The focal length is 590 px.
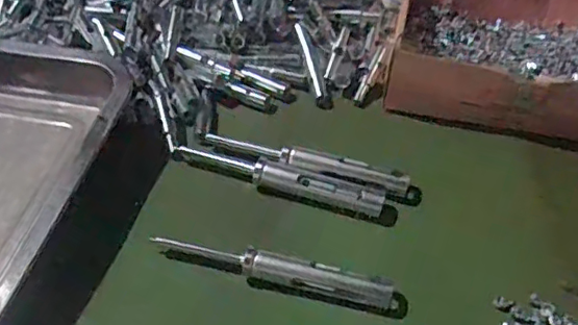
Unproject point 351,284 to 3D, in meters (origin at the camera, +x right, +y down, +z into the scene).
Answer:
(0.036, 0.070, 0.340)

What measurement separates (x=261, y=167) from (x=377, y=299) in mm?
115

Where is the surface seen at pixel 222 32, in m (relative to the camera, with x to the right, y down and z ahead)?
(-0.053, -0.103, 0.470)

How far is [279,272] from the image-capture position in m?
0.343

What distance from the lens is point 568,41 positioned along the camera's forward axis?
0.485 metres

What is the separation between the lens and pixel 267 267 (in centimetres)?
34.5

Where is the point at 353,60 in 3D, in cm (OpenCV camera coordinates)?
(5.1, -8.0, 46.7)

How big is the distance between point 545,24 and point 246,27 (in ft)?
0.810

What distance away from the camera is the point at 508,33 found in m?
0.498

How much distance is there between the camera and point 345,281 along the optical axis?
0.341 m

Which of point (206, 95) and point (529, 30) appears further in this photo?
point (529, 30)

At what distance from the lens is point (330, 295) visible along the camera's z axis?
344mm

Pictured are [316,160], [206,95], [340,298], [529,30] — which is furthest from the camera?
[529,30]

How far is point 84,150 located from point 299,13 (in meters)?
0.212

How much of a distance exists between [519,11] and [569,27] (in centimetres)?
4.1

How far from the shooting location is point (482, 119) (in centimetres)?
42.7

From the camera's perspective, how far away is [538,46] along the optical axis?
0.487m

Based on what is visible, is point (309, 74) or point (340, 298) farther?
point (309, 74)

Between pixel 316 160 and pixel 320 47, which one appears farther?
pixel 320 47

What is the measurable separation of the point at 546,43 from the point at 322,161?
22.5cm

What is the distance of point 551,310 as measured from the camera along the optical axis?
0.340 m

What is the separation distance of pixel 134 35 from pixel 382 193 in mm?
226

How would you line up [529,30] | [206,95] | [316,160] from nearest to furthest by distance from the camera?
1. [316,160]
2. [206,95]
3. [529,30]
